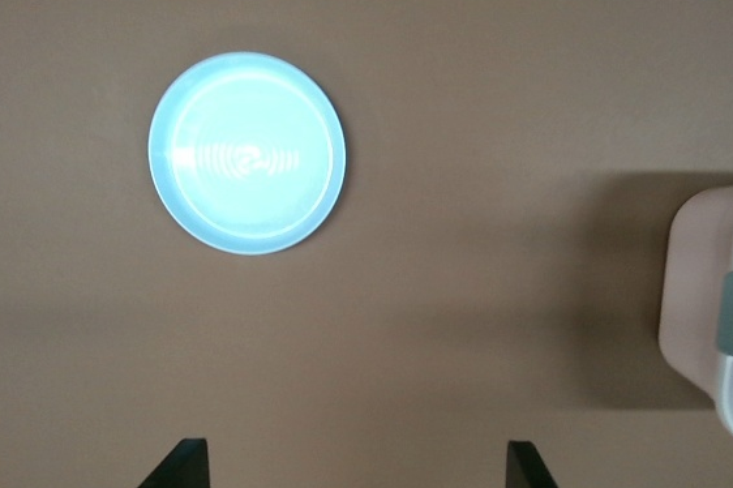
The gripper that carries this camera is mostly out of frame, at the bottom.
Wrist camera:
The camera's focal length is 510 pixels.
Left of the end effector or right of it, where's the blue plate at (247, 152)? left
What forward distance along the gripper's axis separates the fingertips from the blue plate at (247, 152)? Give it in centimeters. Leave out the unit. 33.9
